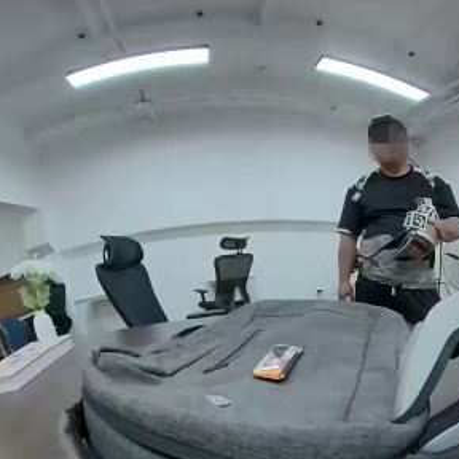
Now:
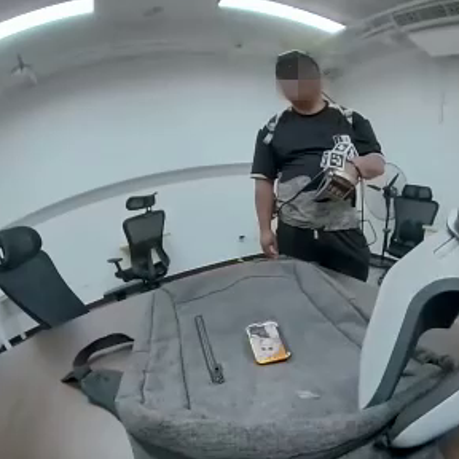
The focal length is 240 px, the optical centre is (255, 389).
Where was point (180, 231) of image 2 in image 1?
[264, 277]
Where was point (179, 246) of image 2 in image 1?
[260, 289]
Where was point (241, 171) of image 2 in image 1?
[329, 228]
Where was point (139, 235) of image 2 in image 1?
[227, 272]
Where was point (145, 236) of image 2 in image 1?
[232, 275]
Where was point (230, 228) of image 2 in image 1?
[310, 281]
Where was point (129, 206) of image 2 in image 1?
[223, 245]
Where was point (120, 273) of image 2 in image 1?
[203, 303]
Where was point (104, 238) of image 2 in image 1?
[195, 269]
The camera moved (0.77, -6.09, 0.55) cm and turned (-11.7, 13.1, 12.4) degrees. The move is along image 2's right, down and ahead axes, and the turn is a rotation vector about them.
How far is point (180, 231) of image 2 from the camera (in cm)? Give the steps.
Match in image 1: (264, 277)
Lens distortion: too large to triangulate
Depth by eye ~ 275.5 cm
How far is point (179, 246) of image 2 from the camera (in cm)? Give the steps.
Match in image 1: (260, 289)
Lens distortion: too large to triangulate
Depth by eye ~ 285.4 cm
